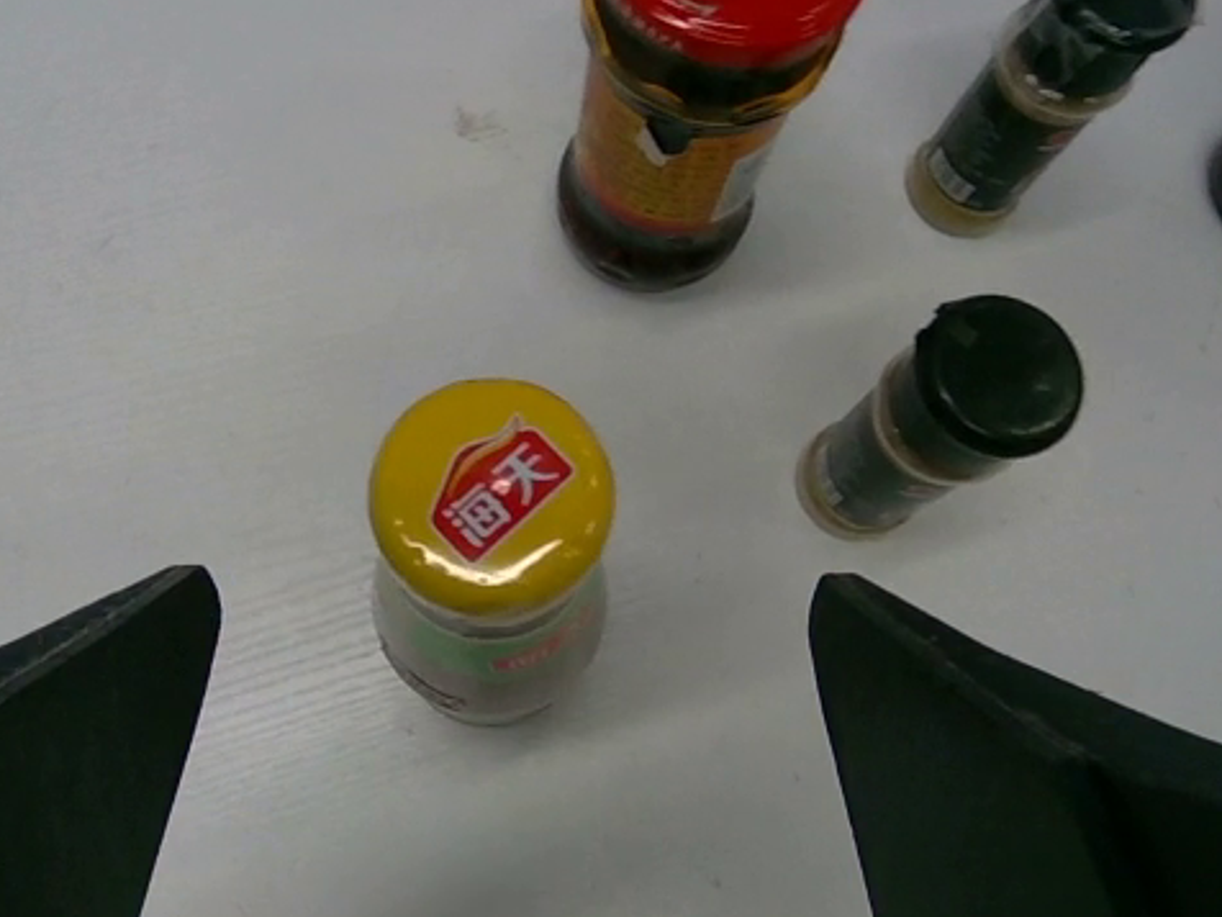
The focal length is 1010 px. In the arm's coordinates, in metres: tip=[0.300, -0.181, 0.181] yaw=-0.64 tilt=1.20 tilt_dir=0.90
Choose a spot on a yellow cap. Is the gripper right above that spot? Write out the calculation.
Yellow cap: pixel (491, 520)
Where the gripper would land: (511, 592)
Offset right in the picture: about -0.004 m
Offset up in the picture: about 0.005 m
Picture right, in the arm's axes = (cos(yaw), sin(yaw)) = (cos(-0.64), sin(-0.64)) = (0.802, -0.597)
Picture up, in the arm's axes = (-sin(yaw), cos(yaw)) = (0.597, 0.802)
Move = offset right * picture right + offset up * picture up = -0.004 * (0.802, -0.597) + 0.005 * (0.597, 0.802) = (0.000, 0.006) m
Target = tip + move = (0.300, -0.181) + (0.000, 0.006) = (0.300, -0.175) m
Length of the move = sqrt(0.000^2 + 0.006^2) = 0.006 m
Lined up (within 0.02 m)? 0.006 < 0.02, so yes
